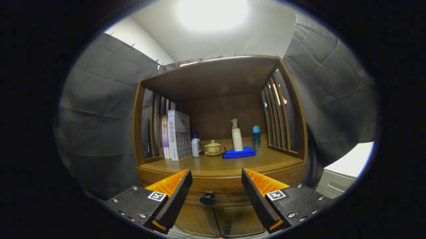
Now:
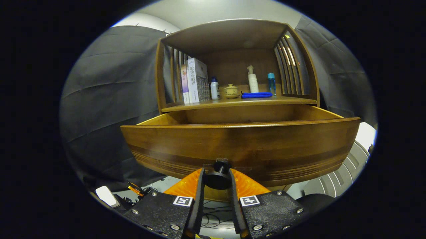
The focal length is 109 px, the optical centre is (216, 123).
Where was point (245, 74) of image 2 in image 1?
[229, 126]
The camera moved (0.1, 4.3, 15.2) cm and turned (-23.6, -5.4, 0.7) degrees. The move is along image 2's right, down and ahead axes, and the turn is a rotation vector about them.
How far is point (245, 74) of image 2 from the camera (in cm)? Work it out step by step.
Same point in image 1: (229, 126)
Lens distortion: too large to triangulate
Depth ≈ 58.1 cm
